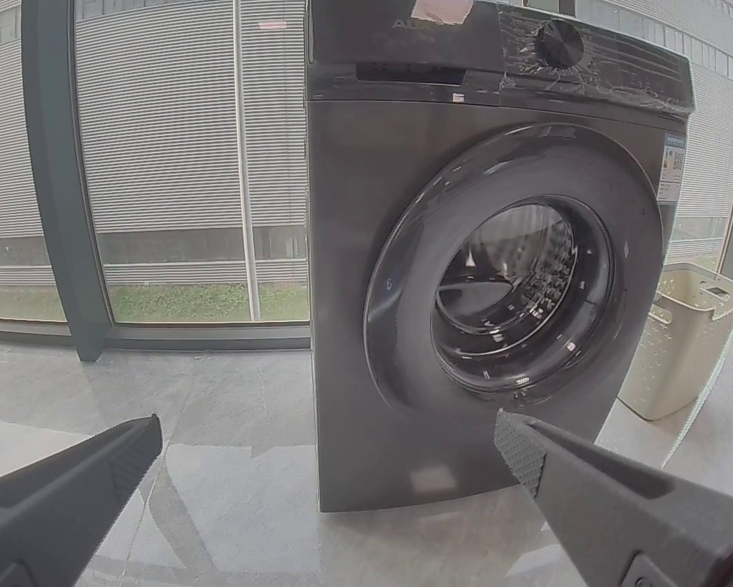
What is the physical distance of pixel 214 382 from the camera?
3.174 ft

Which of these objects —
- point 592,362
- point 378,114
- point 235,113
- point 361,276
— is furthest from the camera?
point 235,113

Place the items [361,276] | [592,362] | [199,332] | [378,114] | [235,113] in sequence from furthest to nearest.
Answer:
1. [199,332]
2. [235,113]
3. [592,362]
4. [361,276]
5. [378,114]

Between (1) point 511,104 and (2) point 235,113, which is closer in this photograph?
(1) point 511,104

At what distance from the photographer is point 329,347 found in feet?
1.494

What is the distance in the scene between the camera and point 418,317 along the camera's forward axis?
427 mm

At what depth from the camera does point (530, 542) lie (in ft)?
1.936

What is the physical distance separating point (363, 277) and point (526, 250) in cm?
24.9

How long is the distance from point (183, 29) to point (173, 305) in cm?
85.5

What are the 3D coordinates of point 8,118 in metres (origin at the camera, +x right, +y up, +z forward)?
(-1.110, 0.512, 0.682)

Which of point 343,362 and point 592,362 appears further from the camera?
point 592,362

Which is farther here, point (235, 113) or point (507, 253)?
point (235, 113)

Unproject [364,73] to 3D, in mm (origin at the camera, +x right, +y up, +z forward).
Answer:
(3, 218, 314)

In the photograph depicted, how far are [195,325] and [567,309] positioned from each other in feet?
3.481

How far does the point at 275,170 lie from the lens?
3.100ft

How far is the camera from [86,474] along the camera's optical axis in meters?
0.060

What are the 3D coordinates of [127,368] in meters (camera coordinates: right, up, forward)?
(-0.736, -0.257, 0.965)

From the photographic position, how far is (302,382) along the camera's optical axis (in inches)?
39.43

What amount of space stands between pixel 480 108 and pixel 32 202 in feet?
4.231

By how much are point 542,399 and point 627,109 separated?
466 millimetres

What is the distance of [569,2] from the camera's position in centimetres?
73.3

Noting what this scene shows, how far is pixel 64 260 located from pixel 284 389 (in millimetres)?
742

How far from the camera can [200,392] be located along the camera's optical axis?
3.018 ft
